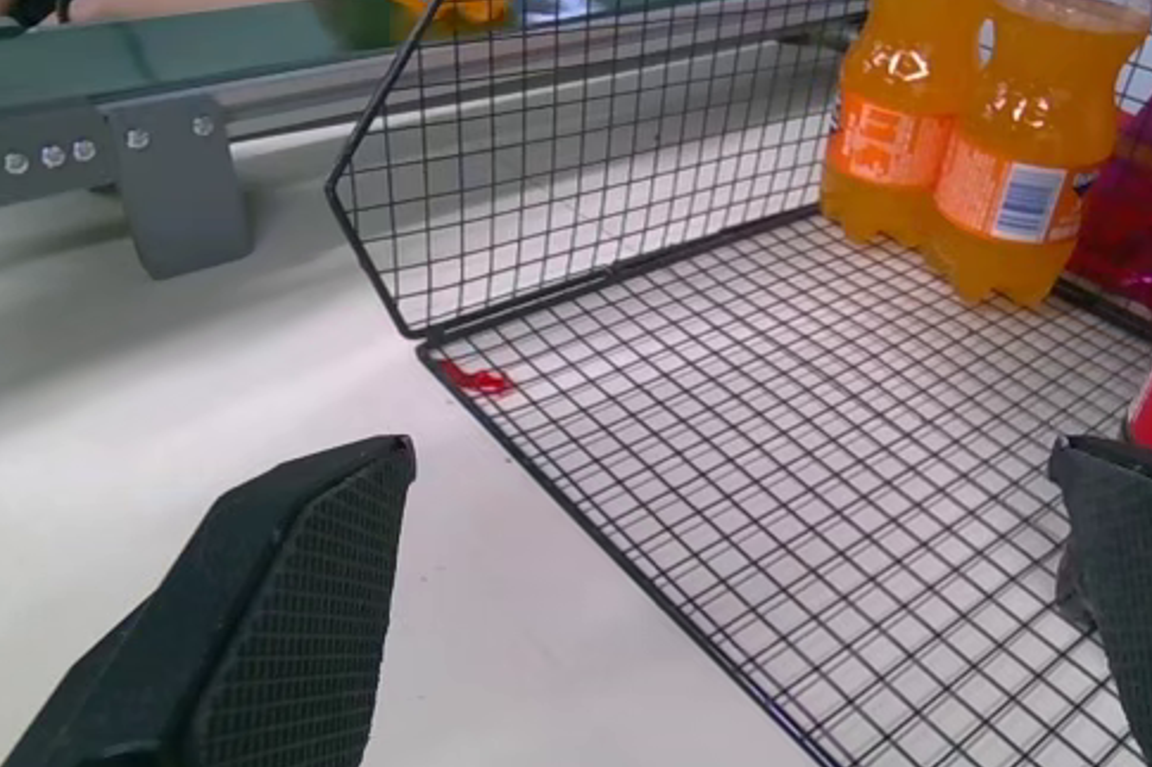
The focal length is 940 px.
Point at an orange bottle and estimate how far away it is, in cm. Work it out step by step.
Location: (1032, 141)
Edge pixels: (986, 67), (1117, 109)
Apparent span = √((1117 − 986)² + (109 − 67)²) = 138 px
Physical span ≈ 5.2 cm
Distance = focal length × physical span ÷ apparent span = 940 × 5.2 ÷ 138 = 35.4 cm
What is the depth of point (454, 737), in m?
0.23
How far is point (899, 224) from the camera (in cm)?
42.6
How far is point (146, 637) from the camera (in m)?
0.06
